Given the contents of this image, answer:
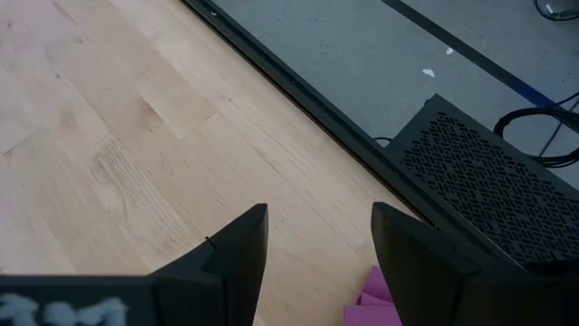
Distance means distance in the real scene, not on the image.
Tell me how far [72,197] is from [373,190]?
28.6cm

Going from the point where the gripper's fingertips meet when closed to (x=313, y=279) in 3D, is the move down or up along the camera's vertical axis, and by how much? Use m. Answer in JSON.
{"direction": "down", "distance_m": 0.079}

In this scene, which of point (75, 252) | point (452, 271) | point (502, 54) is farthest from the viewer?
point (502, 54)

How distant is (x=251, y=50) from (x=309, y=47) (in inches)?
46.52

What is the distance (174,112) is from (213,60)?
0.076 meters

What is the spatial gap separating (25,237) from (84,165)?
79 mm

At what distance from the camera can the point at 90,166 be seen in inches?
11.38

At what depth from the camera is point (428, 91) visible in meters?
1.301

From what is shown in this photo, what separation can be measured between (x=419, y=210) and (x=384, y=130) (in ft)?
3.372

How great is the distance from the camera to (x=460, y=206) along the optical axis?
0.545 meters

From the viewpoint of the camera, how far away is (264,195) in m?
0.275

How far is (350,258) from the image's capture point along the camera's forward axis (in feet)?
0.832

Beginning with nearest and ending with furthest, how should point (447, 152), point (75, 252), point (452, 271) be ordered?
1. point (452, 271)
2. point (75, 252)
3. point (447, 152)

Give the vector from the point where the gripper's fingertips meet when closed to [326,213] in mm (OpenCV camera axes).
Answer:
(21, 26, 159)

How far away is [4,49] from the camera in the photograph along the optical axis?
345 mm

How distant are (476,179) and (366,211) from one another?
40.9cm

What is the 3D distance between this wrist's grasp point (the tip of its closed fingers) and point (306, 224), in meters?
0.160

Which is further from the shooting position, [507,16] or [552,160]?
[507,16]

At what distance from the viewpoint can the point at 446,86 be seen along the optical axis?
51.53 inches

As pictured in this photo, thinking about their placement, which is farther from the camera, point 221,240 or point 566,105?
point 566,105

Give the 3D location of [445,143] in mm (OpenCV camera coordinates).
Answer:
(311, -43, 587)

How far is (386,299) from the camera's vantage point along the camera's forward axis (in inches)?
8.93

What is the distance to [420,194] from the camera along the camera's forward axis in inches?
10.06

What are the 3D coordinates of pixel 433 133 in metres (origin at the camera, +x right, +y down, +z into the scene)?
(0.291, -0.063, 0.596)

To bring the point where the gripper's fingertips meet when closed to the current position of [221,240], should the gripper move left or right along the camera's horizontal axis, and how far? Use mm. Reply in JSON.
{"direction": "left", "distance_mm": 28}

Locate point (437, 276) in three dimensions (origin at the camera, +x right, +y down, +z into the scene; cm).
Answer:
(3.3, 2.5, 6.5)

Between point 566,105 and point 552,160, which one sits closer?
point 552,160
